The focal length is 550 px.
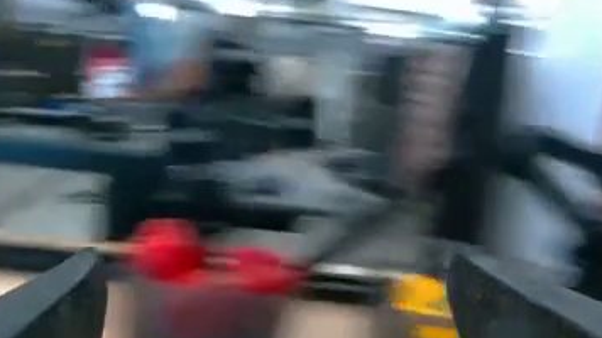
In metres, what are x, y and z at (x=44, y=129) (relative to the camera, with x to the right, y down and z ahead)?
(-0.554, -0.087, 1.124)

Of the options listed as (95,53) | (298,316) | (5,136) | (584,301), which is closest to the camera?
(584,301)

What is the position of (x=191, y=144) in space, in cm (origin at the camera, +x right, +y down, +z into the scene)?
(-11.6, -2.6, 57.1)

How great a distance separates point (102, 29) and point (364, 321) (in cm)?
307.6

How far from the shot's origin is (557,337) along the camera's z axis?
0.080m

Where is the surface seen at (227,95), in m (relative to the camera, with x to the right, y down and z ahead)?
(-0.078, -0.076, 0.567)

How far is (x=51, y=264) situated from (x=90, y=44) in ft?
9.463

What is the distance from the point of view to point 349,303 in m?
0.813

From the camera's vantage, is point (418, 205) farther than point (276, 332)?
Yes

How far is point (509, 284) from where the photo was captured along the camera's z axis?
92 millimetres

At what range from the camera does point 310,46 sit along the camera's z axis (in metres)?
3.489

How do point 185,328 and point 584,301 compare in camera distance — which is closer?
point 584,301

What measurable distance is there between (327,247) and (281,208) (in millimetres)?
315

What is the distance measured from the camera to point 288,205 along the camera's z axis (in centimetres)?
115.6

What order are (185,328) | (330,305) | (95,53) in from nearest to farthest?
(185,328), (330,305), (95,53)

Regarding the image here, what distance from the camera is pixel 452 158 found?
0.834 meters

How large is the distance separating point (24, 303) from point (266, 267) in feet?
1.725

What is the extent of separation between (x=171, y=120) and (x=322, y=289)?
0.384 metres

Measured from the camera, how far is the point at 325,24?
11.387 ft

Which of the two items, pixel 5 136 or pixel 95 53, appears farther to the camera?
pixel 95 53

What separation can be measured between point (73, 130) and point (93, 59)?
240.4 cm

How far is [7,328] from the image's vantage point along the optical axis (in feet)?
0.221

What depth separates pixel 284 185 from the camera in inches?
50.66
